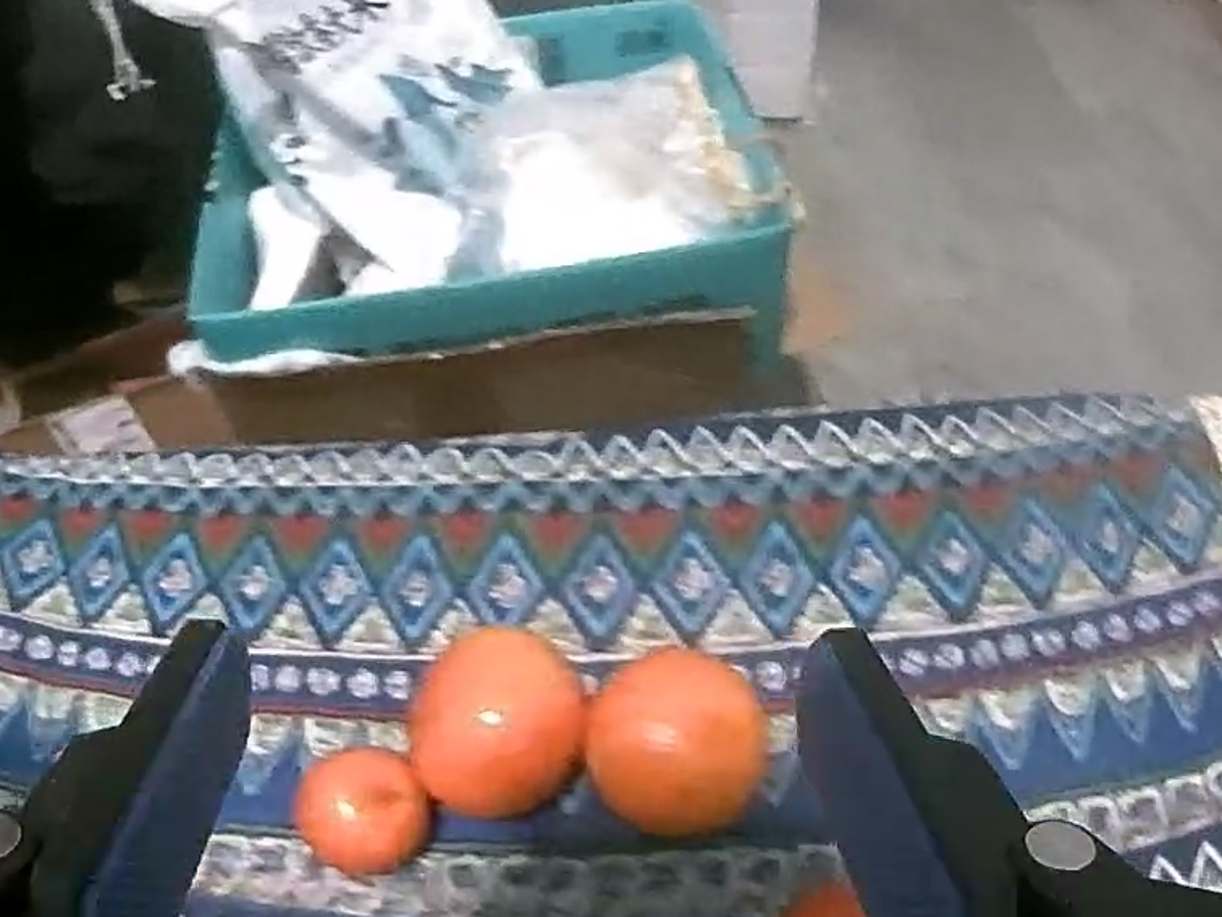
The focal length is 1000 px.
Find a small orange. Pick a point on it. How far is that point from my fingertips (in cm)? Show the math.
Where the fingertips would meet: pixel (526, 668), depth ≈ 12.9 cm
Small orange: pixel (501, 707), depth ≈ 31.2 cm
Ahead = object depth − fingertip depth = 31.2 − 12.9 = 18.3 cm
Right of the fingertips ≈ -0.6 cm
Down from the fingertips ≈ 6.5 cm
Total distance = √(ahead² + right² + down²) = √(18.3² + (-0.6)² + 6.5²) = 19.4 cm
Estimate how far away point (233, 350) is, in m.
0.565
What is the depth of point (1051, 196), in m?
1.083
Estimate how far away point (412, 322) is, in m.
0.557
